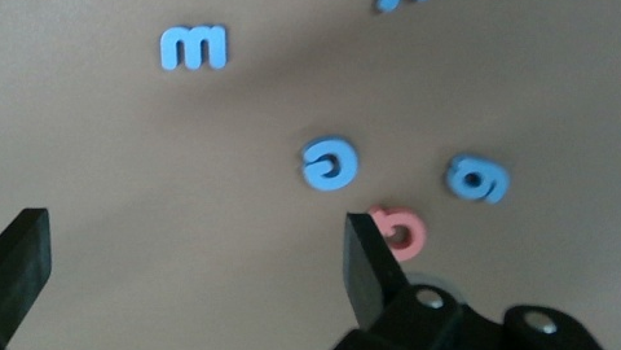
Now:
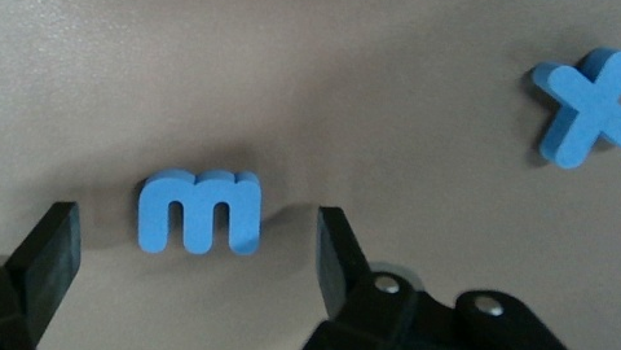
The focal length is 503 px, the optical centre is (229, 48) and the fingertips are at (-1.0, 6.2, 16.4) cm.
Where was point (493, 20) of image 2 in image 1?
out of view
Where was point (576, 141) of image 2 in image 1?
out of view
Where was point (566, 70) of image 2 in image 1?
out of view
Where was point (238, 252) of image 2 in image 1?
[215, 68]
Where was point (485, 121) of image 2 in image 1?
out of view
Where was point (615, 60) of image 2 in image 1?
out of view
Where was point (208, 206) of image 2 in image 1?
[197, 43]
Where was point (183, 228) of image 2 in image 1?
[184, 56]
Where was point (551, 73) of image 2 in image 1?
out of view
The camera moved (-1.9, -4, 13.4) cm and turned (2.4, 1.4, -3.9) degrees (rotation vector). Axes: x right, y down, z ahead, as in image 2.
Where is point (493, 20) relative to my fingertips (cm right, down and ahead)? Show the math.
Same point in image 1: out of view, so can't triangulate
Depth by eye ≈ 15.0 cm
Right of the camera = (x − centre x) × depth / focal length = (493 − 229) × 15.0 / 503 = 7.9 cm
Down from the camera = (y − centre y) × depth / focal length = (20 − 48) × 15.0 / 503 = -0.8 cm
From the fingertips = (right, down, depth) − fingertips = (7.9, -0.8, 15.0) − (-1.0, 6.2, 16.4) = (8.9, -7.0, -1.4) cm
Between the fingers? no
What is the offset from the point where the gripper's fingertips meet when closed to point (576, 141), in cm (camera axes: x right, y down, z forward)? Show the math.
Same point in image 1: out of view, so can't triangulate
Depth by eye ≈ 14.8 cm
Right of the camera = (x − centre x) × depth / focal length = (576 − 229) × 14.8 / 503 = 10.2 cm
Down from the camera = (y − centre y) × depth / focal length = (141 − 48) × 14.8 / 503 = 2.7 cm
From the fingertips = (right, down, depth) − fingertips = (10.2, 2.7, 14.8) − (-1.0, 6.2, 16.4) = (11.2, -3.5, -1.6) cm
Between the fingers? no
